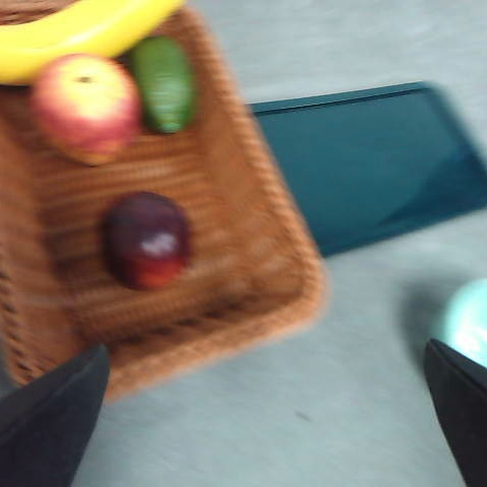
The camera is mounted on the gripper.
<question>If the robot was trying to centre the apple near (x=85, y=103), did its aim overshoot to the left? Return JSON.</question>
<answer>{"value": "no"}</answer>
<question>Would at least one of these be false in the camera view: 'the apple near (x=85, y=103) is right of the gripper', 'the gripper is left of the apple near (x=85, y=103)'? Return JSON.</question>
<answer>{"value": "yes"}</answer>
